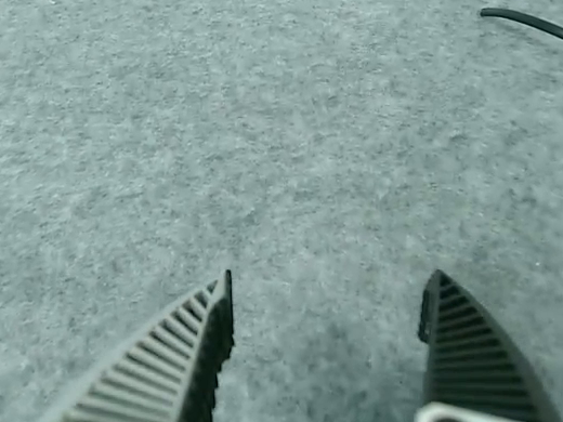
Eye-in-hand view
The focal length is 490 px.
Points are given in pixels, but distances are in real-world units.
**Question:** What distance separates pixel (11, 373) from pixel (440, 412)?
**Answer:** distance from pixel (11, 373) to pixel (440, 412) is roughly 17.5 cm

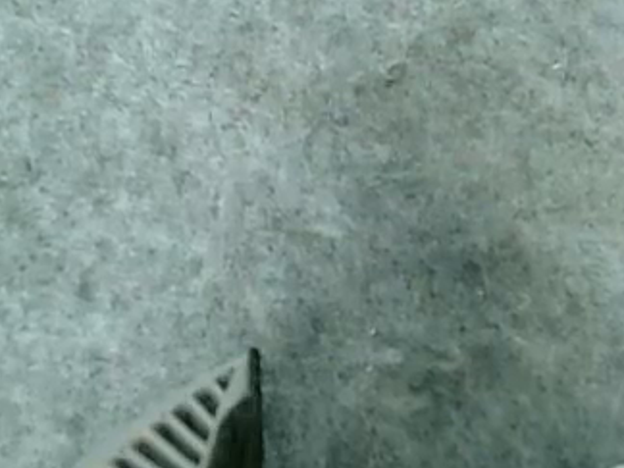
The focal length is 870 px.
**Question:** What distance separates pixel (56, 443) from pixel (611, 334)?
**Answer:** distance from pixel (56, 443) to pixel (611, 334) is roughly 10.8 cm

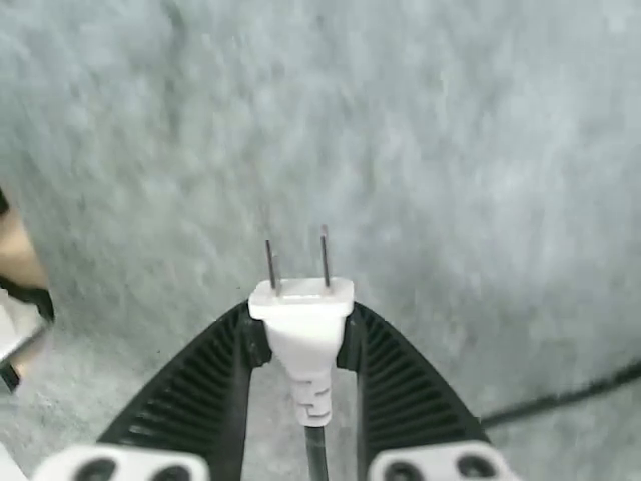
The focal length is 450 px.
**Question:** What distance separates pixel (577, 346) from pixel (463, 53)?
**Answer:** distance from pixel (577, 346) to pixel (463, 53) is roughly 11.4 cm

